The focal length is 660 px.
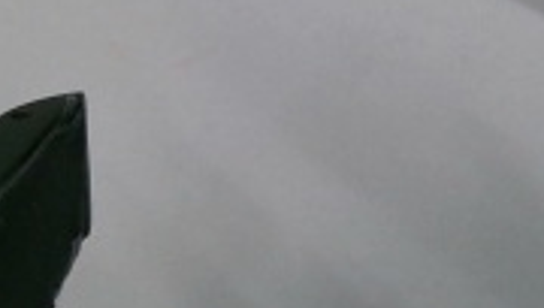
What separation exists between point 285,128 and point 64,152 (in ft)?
0.290

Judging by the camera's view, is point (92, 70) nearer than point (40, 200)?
No

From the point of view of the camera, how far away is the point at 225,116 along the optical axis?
17.1 centimetres

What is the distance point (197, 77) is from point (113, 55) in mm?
28

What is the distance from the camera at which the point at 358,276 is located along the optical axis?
14.5 cm

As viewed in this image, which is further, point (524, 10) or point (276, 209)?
point (524, 10)

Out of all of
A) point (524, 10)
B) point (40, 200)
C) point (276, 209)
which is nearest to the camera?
point (40, 200)

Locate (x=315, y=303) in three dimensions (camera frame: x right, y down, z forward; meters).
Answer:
(0.009, 0.031, 0.143)

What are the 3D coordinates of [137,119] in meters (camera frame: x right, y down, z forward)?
(-0.036, -0.009, 0.174)

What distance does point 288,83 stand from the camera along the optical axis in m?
0.176

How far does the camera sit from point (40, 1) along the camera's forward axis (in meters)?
0.203

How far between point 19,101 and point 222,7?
0.064 metres

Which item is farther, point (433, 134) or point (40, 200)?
point (433, 134)

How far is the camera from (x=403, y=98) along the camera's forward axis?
0.554ft

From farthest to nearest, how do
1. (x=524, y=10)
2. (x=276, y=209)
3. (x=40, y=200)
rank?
(x=524, y=10) → (x=276, y=209) → (x=40, y=200)

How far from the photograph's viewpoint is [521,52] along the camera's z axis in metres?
0.173

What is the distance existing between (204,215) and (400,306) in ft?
0.159

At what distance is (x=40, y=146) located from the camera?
79mm

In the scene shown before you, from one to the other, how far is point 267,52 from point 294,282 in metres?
0.067

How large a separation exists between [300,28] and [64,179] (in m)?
0.113

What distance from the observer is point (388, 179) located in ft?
0.515

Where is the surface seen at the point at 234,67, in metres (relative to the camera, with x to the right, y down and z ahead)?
(-0.010, -0.024, 0.180)

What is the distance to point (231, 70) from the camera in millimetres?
180
